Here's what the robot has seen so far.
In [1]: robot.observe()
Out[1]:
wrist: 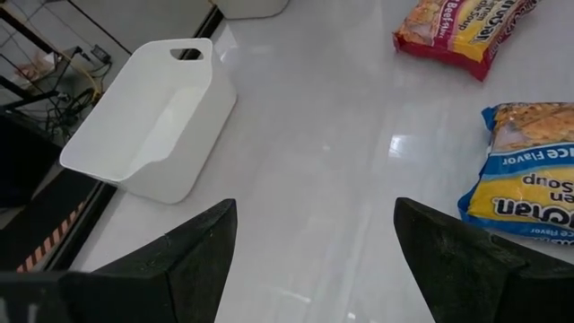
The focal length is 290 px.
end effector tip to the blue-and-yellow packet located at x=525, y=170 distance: 190 mm
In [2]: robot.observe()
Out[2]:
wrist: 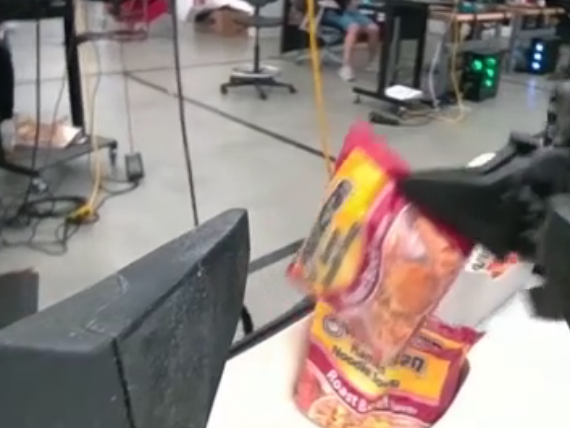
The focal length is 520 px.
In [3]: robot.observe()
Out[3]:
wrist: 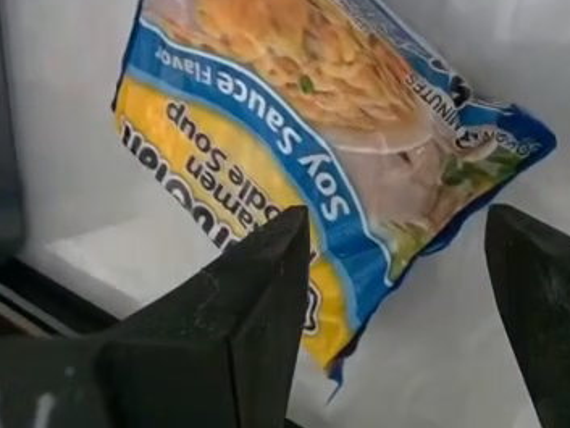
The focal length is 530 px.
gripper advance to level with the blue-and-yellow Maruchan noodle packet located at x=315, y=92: 35 mm
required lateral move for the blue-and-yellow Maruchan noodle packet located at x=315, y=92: left
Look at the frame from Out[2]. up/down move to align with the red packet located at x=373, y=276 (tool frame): down by 143 mm
